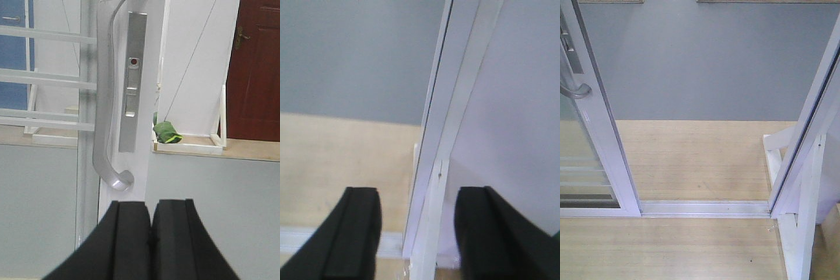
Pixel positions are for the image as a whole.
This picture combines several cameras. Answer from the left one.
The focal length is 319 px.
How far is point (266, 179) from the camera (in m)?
2.449
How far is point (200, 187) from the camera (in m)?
2.216
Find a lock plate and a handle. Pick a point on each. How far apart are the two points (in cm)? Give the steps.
Lock plate: pixel (132, 84), depth ≈ 49.7 cm
Handle: pixel (104, 116), depth ≈ 47.4 cm
Offset across the image ≈ 6.6 cm
Depth offset = 49.7 − 47.4 = 2.3 cm
Total distance = √(offset across the image² + depth offset²) = √(6.6² + 2.3²) = 7.0 cm
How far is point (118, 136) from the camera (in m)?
0.520
